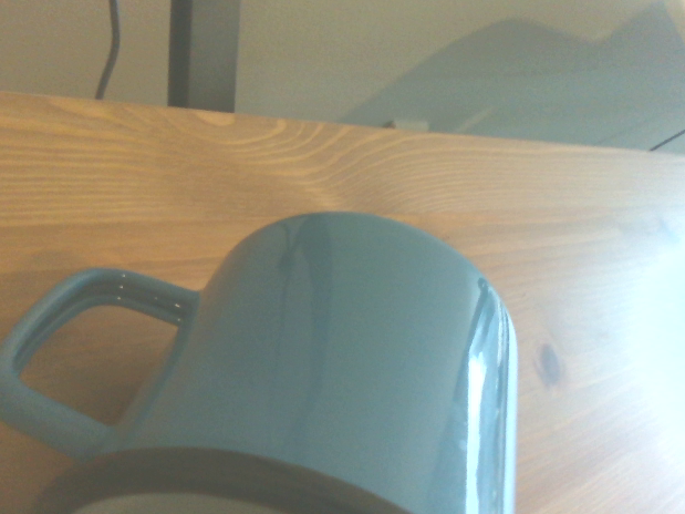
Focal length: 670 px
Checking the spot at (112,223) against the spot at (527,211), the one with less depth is the spot at (112,223).
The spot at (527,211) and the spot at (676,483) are 5.6 inches apart.
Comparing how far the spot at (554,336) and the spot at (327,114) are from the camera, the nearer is the spot at (554,336).
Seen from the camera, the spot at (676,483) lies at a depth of 12.0 inches.
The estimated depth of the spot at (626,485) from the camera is 11.2 inches.
